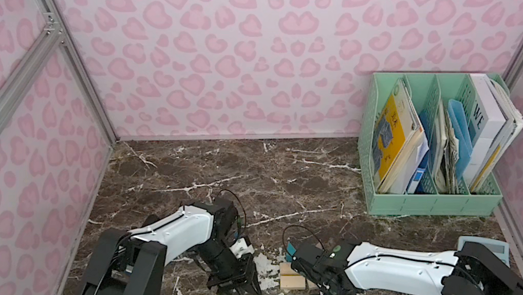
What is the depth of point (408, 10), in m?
0.96
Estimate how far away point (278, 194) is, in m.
1.09
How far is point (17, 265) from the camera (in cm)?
84.6
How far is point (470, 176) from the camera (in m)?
1.04
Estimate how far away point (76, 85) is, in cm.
107.0
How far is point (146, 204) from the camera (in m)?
1.08
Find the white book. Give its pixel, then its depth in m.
(495, 122), 0.901 m
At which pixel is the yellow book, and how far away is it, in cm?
(398, 128), 97.1 cm
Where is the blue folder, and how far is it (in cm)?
(461, 129), 90.4 cm
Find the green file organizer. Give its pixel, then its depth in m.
(435, 142), 0.940 m
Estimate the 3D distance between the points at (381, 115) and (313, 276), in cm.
56.8
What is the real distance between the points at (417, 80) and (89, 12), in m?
0.85
